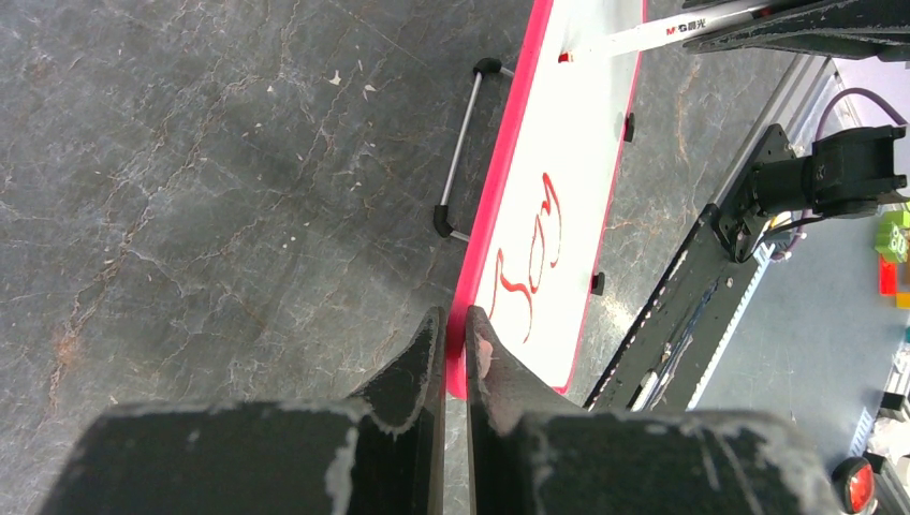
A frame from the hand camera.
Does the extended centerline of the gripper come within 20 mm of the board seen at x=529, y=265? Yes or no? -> no
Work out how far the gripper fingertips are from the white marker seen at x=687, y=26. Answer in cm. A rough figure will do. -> 14
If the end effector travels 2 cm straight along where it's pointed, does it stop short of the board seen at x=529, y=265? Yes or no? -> yes
